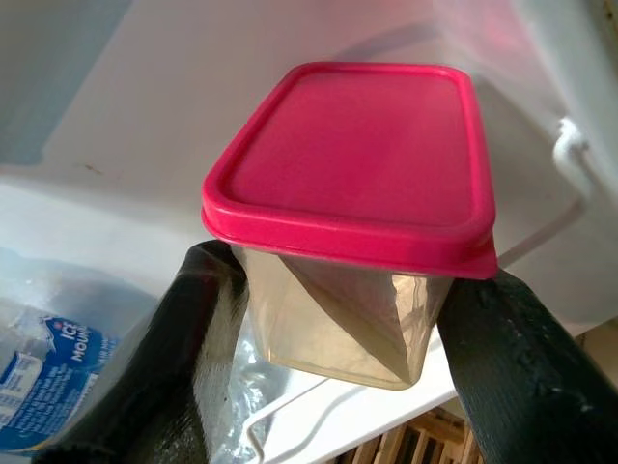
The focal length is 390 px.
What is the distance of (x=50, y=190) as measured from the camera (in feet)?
0.50

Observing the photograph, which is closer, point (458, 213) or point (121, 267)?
point (458, 213)

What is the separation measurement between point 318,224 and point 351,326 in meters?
0.04

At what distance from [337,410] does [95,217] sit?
14.2cm

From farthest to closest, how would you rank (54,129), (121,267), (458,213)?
(121,267) > (54,129) > (458,213)

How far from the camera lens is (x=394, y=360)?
10.2cm

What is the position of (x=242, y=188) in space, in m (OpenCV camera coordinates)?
(-0.013, -0.008, 0.078)

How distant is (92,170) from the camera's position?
0.15 metres

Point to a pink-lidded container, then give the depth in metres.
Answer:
[353,209], 0.070 metres

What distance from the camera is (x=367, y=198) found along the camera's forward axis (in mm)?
73

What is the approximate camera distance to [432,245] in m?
0.06

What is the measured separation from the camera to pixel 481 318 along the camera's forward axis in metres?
0.07

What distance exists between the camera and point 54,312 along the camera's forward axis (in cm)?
20.2

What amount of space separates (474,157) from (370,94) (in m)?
0.04

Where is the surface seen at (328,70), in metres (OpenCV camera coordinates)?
(0.006, -0.046, 0.114)

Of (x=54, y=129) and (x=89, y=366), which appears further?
(x=89, y=366)

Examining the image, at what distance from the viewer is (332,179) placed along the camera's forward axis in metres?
0.08
